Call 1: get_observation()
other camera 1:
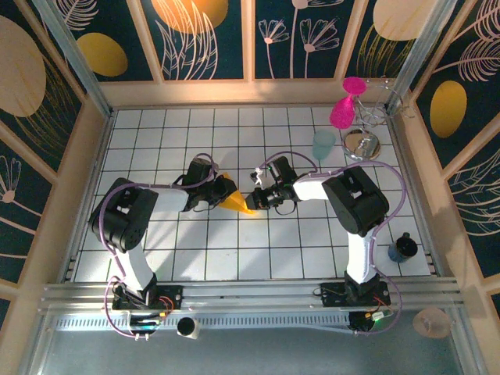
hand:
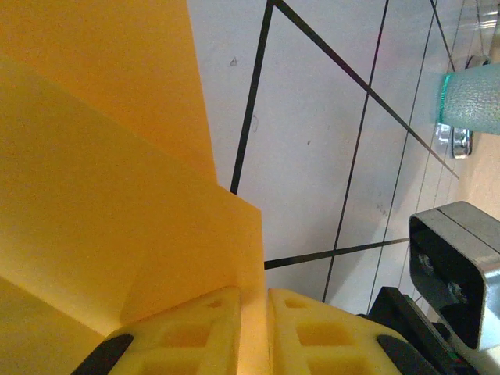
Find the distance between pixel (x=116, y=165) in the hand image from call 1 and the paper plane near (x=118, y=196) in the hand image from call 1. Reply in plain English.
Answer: Around 0.7 centimetres, point to point.
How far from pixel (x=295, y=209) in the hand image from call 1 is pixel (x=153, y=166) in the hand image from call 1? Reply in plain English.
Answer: Estimated: 8.8 centimetres.
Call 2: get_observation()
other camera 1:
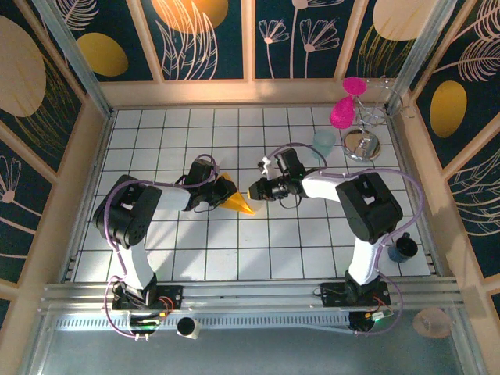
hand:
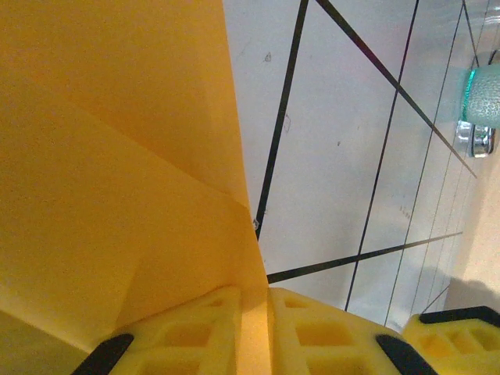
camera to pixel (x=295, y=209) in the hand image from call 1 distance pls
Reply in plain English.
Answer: Maybe 14.5 centimetres.
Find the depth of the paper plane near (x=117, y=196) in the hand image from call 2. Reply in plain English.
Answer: I'd estimate 6.3 centimetres.
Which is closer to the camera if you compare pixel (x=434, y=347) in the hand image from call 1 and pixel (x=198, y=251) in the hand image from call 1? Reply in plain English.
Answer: It's pixel (x=198, y=251) in the hand image from call 1.
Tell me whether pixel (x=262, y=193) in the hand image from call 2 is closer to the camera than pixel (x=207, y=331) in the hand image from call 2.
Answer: No
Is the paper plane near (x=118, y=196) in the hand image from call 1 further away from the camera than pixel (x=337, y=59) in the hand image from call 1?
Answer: No
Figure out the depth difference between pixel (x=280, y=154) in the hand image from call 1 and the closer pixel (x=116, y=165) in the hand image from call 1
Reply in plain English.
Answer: 6.4 centimetres behind.
